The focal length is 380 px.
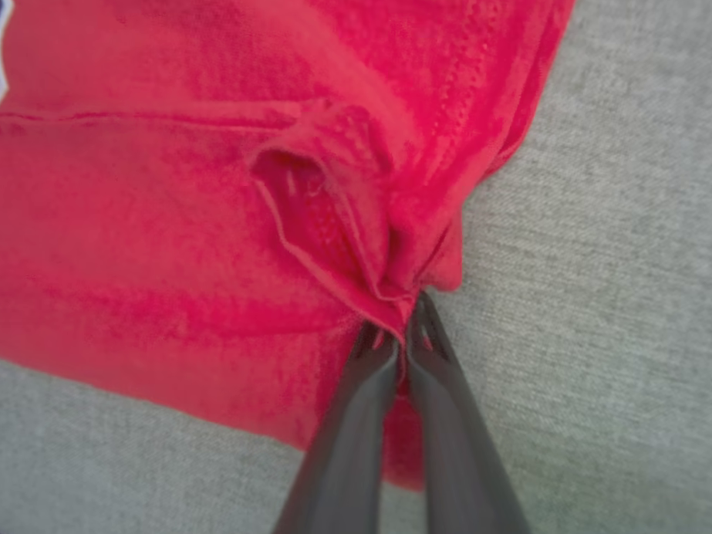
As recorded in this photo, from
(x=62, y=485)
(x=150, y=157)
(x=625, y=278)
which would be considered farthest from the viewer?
(x=62, y=485)

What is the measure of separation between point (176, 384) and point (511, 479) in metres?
0.093

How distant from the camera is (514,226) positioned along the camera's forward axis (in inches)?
3.54

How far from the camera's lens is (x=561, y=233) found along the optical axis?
87mm

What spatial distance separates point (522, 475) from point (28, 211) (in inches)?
6.13

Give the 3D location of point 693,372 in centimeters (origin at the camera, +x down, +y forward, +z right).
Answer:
(2.5, 8.1, 7.9)

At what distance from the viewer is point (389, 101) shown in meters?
0.091

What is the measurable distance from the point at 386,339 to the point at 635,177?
70mm

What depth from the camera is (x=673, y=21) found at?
0.081m

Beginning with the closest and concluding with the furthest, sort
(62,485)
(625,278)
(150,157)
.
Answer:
1. (625,278)
2. (150,157)
3. (62,485)

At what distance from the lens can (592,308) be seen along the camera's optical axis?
0.086 m

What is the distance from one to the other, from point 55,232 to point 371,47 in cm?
10.3

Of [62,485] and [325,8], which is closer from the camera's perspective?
[325,8]

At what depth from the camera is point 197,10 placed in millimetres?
100

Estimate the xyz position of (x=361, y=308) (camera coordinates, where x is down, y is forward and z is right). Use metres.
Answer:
(0.010, 0.088, 0.001)

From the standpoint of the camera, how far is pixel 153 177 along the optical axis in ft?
0.347

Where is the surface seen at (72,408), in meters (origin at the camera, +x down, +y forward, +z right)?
(0.045, 0.124, -0.089)

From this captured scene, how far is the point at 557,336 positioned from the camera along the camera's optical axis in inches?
3.47

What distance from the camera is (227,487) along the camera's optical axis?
0.113 metres

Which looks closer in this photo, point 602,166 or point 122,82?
point 602,166

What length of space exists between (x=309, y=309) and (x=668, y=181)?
92 millimetres
